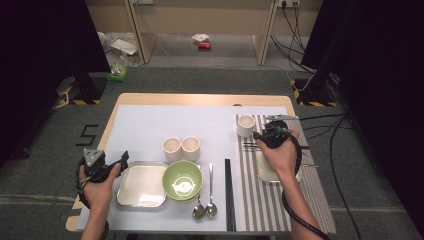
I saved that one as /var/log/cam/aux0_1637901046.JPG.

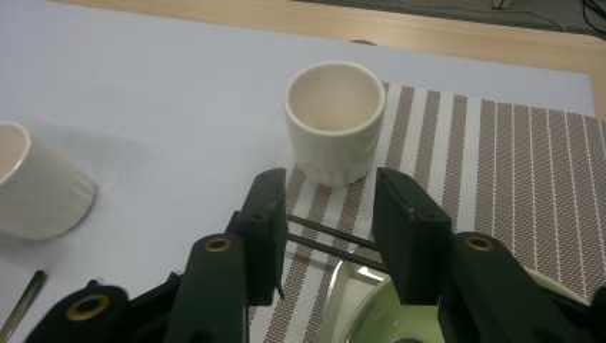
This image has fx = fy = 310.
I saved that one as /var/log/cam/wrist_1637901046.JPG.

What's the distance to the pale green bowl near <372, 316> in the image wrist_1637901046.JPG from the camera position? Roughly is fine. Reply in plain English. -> About 14 cm from the camera.
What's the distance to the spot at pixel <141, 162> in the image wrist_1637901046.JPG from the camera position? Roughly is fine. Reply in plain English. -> Around 27 cm.
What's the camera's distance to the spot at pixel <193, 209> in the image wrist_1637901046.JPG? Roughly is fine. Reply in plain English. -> Approximately 24 cm.
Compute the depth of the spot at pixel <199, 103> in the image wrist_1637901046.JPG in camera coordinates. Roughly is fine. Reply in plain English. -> 29 cm.
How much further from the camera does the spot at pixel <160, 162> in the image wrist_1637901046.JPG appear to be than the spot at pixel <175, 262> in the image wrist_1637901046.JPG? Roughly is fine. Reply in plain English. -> Depth difference is 5 cm.
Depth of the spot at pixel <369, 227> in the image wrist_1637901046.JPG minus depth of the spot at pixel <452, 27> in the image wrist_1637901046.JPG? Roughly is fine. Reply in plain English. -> My estimate is -13 cm.
